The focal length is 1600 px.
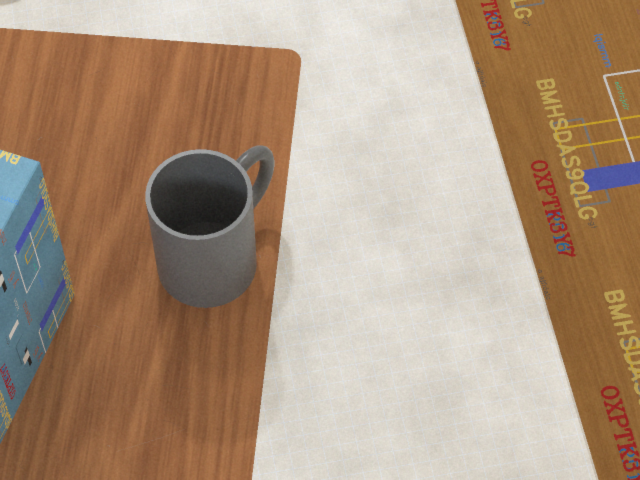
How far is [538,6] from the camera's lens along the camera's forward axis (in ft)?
7.710

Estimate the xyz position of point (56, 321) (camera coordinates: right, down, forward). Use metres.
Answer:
(-0.174, 0.054, 1.062)

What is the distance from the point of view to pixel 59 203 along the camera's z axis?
112.0 cm

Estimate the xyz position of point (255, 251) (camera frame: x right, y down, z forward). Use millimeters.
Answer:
(-43, 8, 1077)

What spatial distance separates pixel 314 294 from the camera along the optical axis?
1.084m

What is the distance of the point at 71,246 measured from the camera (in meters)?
1.103

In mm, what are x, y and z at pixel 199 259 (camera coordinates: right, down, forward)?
(-77, 12, 1023)

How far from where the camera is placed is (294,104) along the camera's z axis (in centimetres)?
116.4

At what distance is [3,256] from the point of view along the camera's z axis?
0.933m

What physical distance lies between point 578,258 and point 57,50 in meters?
1.099

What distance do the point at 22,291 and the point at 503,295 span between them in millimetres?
323

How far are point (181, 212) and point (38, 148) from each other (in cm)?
12.9

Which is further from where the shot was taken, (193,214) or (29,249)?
(193,214)

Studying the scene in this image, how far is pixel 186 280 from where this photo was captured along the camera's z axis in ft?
3.443

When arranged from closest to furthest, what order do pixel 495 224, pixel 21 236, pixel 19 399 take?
pixel 21 236 → pixel 19 399 → pixel 495 224

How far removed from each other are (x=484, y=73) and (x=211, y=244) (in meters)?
1.336

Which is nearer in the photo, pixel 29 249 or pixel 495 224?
pixel 29 249

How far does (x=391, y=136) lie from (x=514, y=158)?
108.5 cm

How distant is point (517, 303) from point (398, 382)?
101 millimetres

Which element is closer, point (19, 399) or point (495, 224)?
point (19, 399)

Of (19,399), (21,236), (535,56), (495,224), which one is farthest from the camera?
(535,56)

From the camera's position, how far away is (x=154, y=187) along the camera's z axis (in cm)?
103.1

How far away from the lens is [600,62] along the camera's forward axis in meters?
2.298
